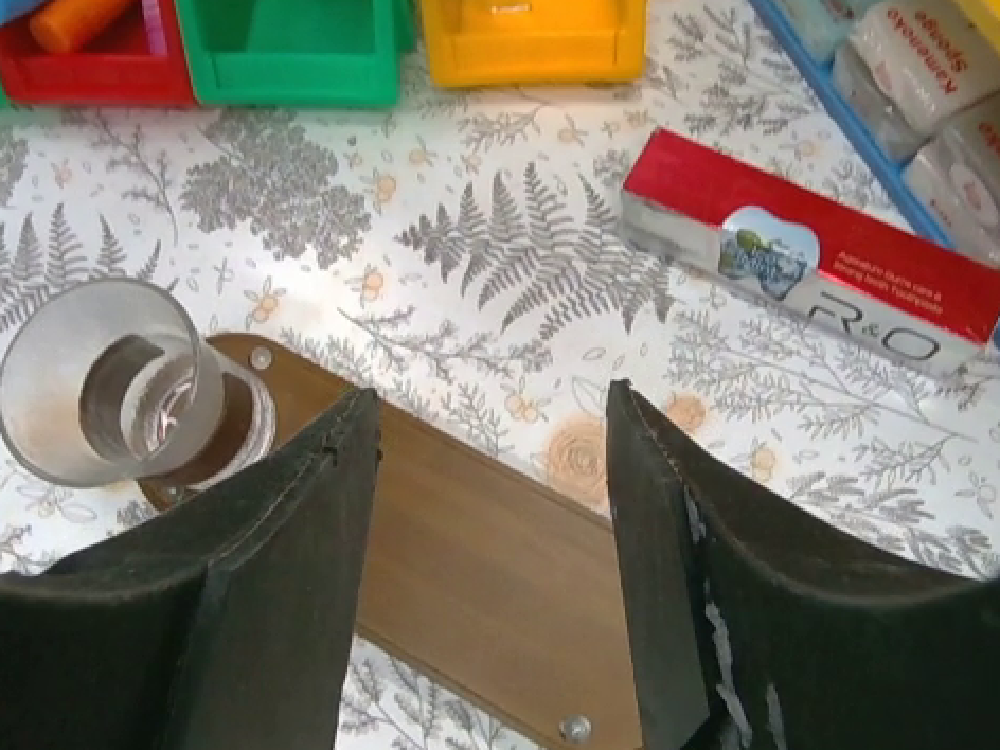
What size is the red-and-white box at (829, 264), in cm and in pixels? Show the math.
Actual size ≈ 18.4 cm
Opposite edges: (625, 178), (992, 334)
Apparent size = √((992 - 625)² + (334 - 178)²) = 399 px
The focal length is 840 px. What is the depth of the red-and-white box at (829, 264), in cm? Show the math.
Depth = focal length × actual size / apparent size = 840 × 18.4 / 399 = 38.7 cm
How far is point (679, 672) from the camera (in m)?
0.089
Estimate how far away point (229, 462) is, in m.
0.380
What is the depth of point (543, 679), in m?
0.372
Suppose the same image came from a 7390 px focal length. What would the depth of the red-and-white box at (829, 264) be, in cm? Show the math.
Depth = focal length × actual size / apparent size = 7390 × 18.4 / 399 = 340.8 cm
